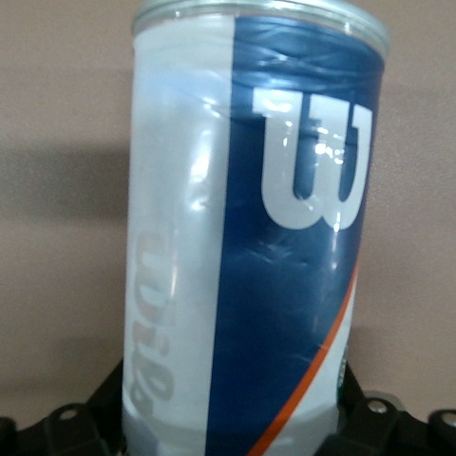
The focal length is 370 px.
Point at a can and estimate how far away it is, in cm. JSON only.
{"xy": [255, 102], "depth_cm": 8.4}
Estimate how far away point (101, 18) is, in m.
0.137
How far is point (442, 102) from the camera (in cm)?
14.7
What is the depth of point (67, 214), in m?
0.148
